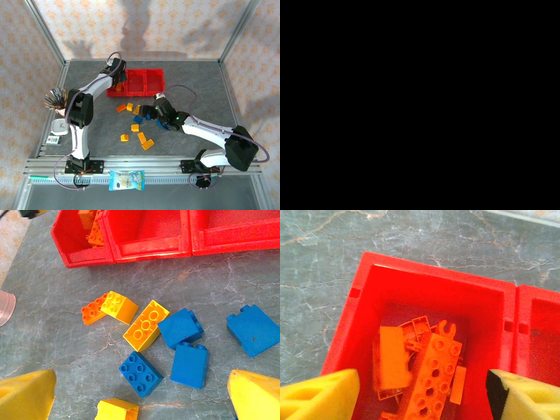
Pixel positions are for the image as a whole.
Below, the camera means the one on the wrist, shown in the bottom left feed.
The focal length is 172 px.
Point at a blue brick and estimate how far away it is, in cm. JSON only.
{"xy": [140, 374], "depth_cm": 20.8}
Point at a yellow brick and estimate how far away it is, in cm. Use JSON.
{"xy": [145, 325], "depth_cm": 22.7}
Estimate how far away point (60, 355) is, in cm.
30.4
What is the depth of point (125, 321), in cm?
25.0
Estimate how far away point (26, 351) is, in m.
0.353
